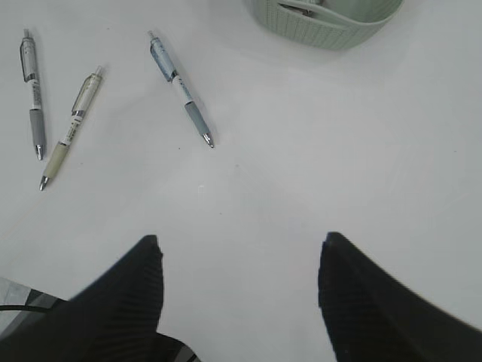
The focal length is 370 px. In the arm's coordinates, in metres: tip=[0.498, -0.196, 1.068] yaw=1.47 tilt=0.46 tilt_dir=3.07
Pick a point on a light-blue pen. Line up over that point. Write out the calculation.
Light-blue pen: pixel (158, 50)
Spot straight below the gripper: (237, 197)
Error right in the image ≈ -0.087 m
Error up in the image ≈ 0.164 m
Image right, in the arm's axes = (cos(yaw), sin(yaw)) = (cos(1.47), sin(1.47)) = (0.101, 0.995)
Image up, in the arm's axes = (-sin(yaw), cos(yaw)) = (-0.995, 0.101)
Move = error right · image right + error up · image up = -0.087 · (0.101, 0.995) + 0.164 · (-0.995, 0.101) = (-0.172, -0.070) m
New position = tip + move = (0.498, -0.196) + (-0.172, -0.070) = (0.326, -0.266) m
Distance to move = √((-0.172)² + (-0.070)²) = 0.186 m
Lined up before the move (within 0.02 m)? 0.186 ≥ 0.02, so no
